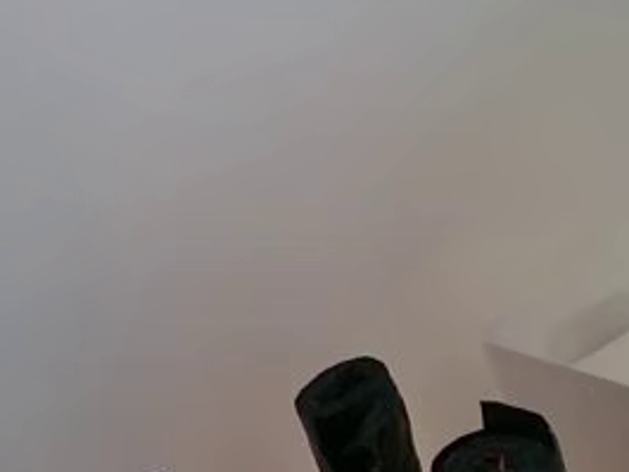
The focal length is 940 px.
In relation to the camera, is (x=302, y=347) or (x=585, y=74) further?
(x=585, y=74)

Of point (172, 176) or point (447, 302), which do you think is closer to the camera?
point (172, 176)

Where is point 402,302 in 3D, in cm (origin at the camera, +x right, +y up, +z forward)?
(5.6, -4.3, 59.3)

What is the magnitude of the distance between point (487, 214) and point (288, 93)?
0.536ft

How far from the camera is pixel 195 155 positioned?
1.701ft

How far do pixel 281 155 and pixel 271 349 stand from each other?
0.114 meters

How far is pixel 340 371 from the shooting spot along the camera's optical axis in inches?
16.47

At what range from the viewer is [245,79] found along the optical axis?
20.74 inches

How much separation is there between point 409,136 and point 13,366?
0.879 ft

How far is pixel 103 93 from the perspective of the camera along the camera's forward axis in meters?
0.491

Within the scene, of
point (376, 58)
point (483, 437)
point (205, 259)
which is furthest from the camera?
point (376, 58)

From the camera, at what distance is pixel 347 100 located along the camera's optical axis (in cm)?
55.8

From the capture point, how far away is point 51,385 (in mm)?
493

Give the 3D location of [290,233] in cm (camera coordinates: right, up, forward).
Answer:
(-1.4, 0.1, 55.0)

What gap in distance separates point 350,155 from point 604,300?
0.187m

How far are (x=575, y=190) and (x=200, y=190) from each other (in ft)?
0.901

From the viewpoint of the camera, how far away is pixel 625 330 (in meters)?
0.599

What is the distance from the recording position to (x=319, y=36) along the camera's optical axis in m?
0.545

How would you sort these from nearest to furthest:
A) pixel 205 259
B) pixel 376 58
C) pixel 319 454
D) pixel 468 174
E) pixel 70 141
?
pixel 319 454 → pixel 70 141 → pixel 205 259 → pixel 376 58 → pixel 468 174

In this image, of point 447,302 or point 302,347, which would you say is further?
point 447,302

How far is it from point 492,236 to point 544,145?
0.071 metres

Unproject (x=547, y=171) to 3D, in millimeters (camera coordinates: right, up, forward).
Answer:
(157, 43, 634)

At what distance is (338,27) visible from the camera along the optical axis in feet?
1.804
